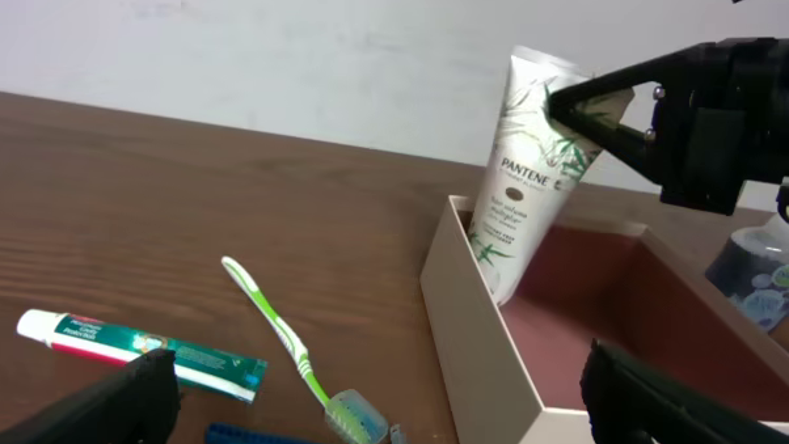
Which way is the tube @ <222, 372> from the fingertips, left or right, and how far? 0.091 m left
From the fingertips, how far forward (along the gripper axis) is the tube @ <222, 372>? 0.120 m
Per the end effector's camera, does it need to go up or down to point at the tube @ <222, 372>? down
